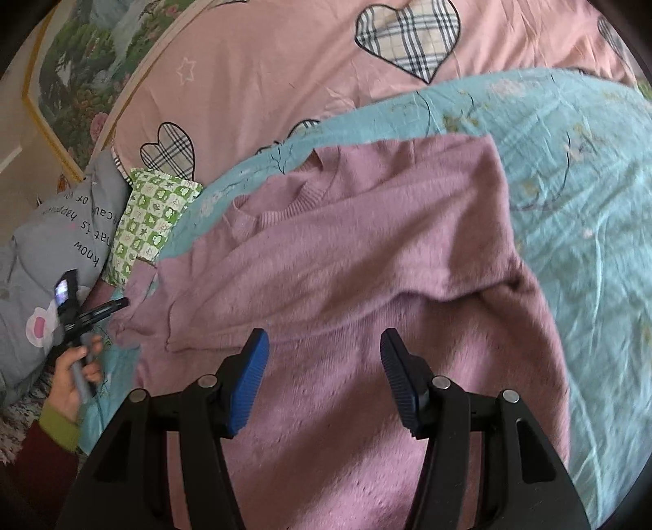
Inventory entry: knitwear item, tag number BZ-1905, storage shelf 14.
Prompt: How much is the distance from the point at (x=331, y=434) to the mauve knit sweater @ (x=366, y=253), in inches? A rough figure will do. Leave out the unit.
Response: 6

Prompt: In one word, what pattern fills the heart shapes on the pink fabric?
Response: Plaid

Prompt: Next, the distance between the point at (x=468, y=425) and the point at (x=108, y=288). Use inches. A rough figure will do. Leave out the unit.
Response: 32

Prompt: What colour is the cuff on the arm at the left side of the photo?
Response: The cuff is olive green.

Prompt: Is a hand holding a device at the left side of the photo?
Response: Yes, it is.

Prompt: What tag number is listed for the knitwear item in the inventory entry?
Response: Tag number BZ-1905

